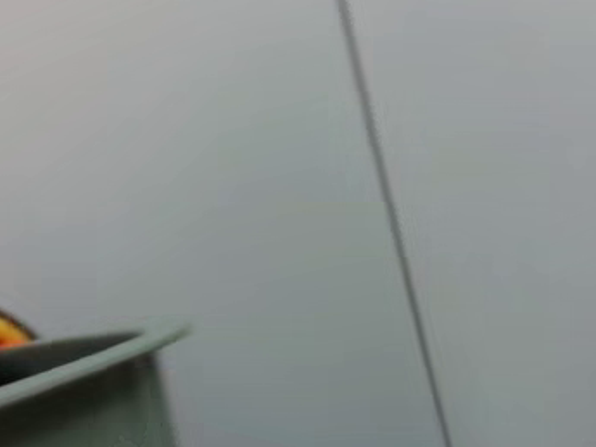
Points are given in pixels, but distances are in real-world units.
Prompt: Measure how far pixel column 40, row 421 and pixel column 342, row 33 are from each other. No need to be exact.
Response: 381 mm.

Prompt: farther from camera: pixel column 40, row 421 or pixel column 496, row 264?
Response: Pixel column 496, row 264.

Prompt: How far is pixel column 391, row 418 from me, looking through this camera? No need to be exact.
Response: 555 mm.

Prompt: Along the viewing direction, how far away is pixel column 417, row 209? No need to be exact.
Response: 570 mm.

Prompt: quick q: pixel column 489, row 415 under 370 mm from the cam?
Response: No.

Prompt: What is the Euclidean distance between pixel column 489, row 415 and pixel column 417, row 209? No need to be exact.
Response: 128 mm.

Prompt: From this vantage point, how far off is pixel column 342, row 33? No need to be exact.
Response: 545 mm.

